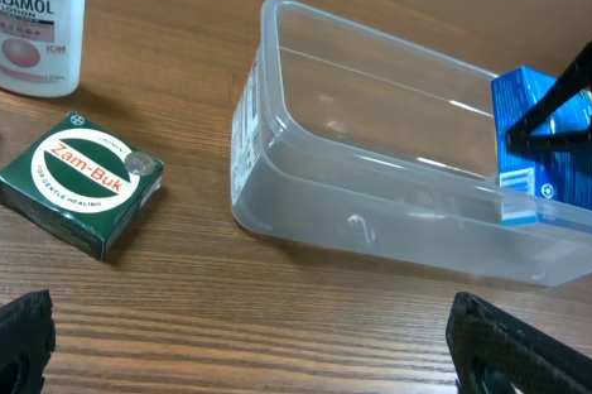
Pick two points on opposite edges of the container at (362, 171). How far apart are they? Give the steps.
Actual size ~ 15.4 cm
Edge pixels: (423, 263), (474, 68)
Size in pixels = sqrt((474 - 423)**2 + (263 - 68)**2) = 202 px
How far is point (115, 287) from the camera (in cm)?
21.5
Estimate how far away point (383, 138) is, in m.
0.38
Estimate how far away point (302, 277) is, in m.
0.26
